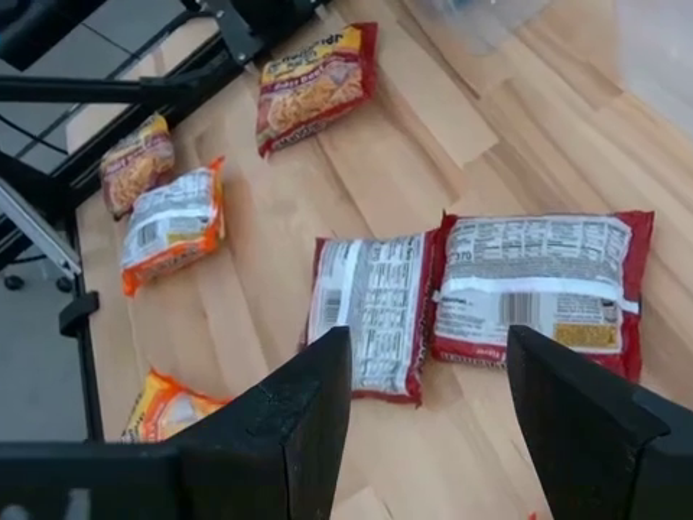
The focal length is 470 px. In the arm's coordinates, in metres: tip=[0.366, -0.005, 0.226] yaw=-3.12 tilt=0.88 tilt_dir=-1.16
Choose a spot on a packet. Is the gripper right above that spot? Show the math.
Packet: pixel (318, 81)
Going straight down, the gripper lands at: (558, 431)
Offset right in the picture ≈ -0.173 m
Offset up in the picture ≈ 0.330 m
Picture right, in the arm's axes = (cos(yaw), sin(yaw)) = (cos(-3.12), sin(-3.12)) = (-1.000, -0.022)
Picture up, in the arm's axes = (-sin(yaw), cos(yaw)) = (0.022, -1.000)
Move = offset right * picture right + offset up * picture up = -0.173 * (-1.000, -0.022) + 0.330 * (0.022, -1.000) = (0.180, -0.326) m
New position = tip + move = (0.366, -0.005) + (0.180, -0.326) = (0.546, -0.331) m
Length of the move = sqrt(0.180^2 + (-0.326)^2) = 0.372 m
Lined up (within 0.02 m)? 0.372 >= 0.02, so no
